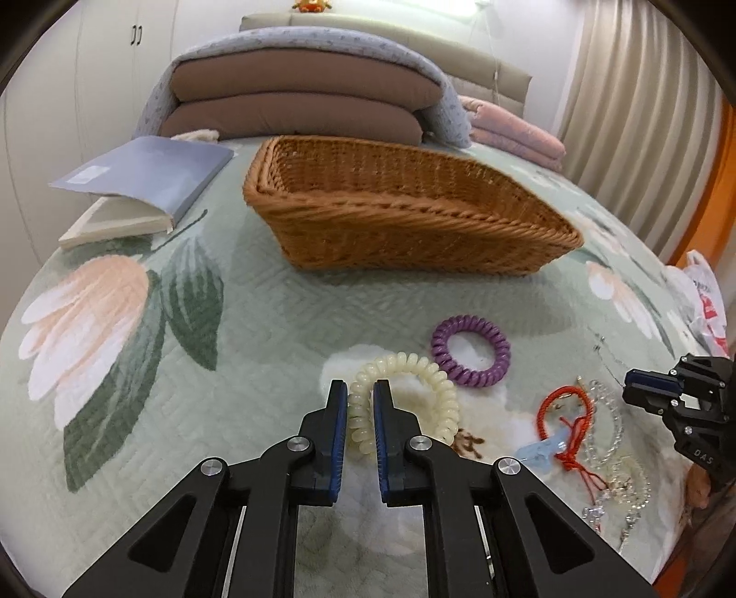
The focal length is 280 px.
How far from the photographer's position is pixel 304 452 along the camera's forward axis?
75mm

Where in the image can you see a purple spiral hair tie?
(470,350)

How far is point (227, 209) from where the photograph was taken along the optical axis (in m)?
0.252

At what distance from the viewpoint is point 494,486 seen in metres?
0.061

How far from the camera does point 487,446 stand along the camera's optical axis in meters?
0.127

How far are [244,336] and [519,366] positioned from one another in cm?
17.5

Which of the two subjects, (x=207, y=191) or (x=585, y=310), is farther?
(x=207, y=191)

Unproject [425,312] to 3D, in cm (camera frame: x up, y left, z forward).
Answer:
(0.2, -4.3, 18.8)

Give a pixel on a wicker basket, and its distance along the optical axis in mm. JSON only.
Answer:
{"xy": [414, 221], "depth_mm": 147}

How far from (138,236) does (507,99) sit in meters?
2.150

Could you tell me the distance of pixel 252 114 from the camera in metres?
0.456

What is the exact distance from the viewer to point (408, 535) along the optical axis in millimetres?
93

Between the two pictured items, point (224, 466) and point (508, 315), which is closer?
point (224, 466)

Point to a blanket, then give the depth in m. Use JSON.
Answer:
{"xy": [304, 101], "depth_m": 0.474}

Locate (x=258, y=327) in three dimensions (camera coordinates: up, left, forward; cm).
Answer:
(-0.7, 6.0, 15.8)

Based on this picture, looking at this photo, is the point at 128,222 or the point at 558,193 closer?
the point at 128,222

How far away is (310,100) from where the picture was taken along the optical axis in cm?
47.6

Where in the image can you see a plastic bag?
[704,304]

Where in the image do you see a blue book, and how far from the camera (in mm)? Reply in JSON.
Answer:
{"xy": [143, 180], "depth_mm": 209}

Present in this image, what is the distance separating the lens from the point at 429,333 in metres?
0.176

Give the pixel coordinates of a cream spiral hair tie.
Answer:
[442, 391]

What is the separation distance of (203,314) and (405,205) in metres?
0.137

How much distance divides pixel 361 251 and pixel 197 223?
0.169 meters
